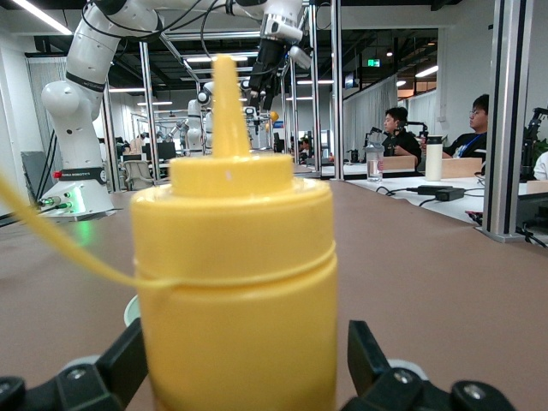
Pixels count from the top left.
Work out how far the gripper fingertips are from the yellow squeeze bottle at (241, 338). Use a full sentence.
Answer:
The gap between the jaw tips and the yellow squeeze bottle is about 8.2 cm.
